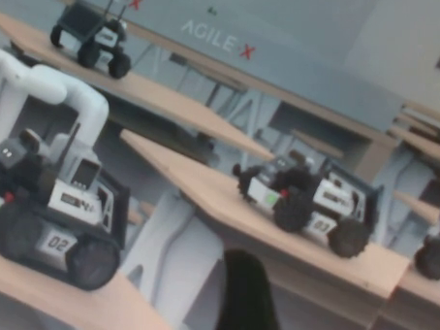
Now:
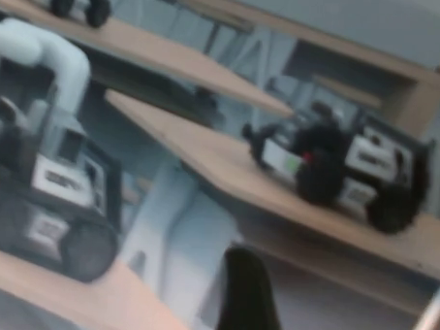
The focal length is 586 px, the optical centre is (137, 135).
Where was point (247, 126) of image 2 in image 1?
[237, 166]
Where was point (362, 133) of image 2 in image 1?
[328, 177]
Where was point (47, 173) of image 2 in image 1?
[63, 195]
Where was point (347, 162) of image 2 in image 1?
[315, 199]
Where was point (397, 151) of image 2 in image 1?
[354, 193]
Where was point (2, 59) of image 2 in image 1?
[29, 97]
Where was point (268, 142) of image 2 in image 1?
[254, 180]
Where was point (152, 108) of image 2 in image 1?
[160, 147]
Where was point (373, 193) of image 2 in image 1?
[334, 225]
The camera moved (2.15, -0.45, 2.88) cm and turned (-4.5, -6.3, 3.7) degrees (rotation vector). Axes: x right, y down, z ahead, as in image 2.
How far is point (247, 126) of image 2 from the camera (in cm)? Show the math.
In image 1: (237, 166)
Lens distortion: small
Without the rotation = (237, 166) rotated by (4.5, 6.3, -3.7) degrees = (305, 111)
Shift in x = 305 − 247 = 58 px
Pixels from centre = 305 − 137 = 168 px
Depth = (focal length × move right − pixels from centre × move ahead) / shift = (586 × 2.15 − 168 × 2.88) / 58 = (1259.9 − 483.84) / 58 = 776.06 / 58 = 13.4 cm
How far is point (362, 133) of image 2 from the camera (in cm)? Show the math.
In image 1: (328, 177)
Lens distortion: small
Without the rotation = (328, 177) rotated by (4.5, 6.3, -3.7) degrees = (403, 117)
Shift in x = 403 − 362 = 41 px
Pixels from centre = 403 − 137 = 266 px
Depth = (focal length × move right − pixels from centre × move ahead) / shift = (586 × 2.15 − 266 × 2.88) / 41 = (1259.9 − 766.08) / 41 = 493.82 / 41 = 12.0 cm
